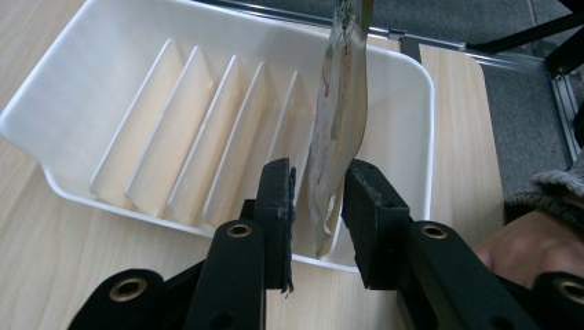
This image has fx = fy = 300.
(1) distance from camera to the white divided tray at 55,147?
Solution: Looks like 0.189 meters.
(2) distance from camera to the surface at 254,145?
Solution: Looks like 0.262 meters.
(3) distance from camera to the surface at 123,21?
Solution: Looks like 0.215 meters.
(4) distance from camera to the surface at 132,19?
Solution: Looks like 0.217 meters.
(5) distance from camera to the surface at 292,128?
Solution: Looks like 0.270 meters.
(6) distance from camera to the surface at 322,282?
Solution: Looks like 0.229 meters.
